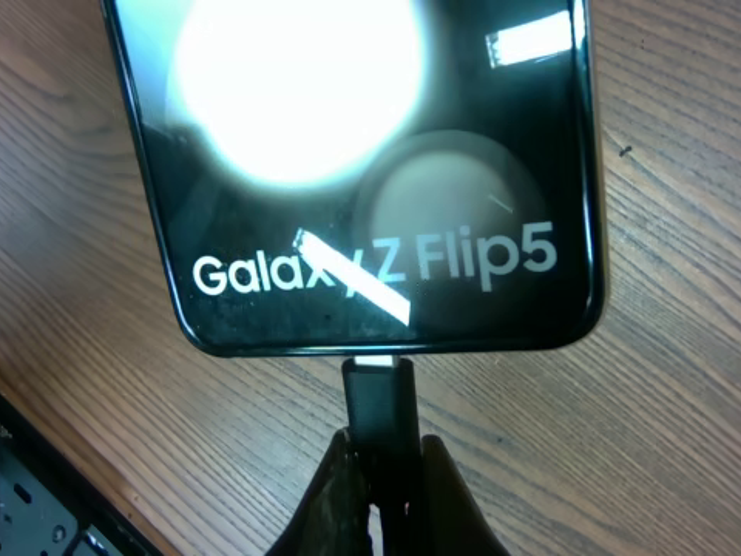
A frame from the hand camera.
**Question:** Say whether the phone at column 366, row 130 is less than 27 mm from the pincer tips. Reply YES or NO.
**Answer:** NO

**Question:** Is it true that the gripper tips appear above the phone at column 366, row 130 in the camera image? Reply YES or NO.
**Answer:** NO

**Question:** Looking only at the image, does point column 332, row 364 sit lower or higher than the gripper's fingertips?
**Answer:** higher

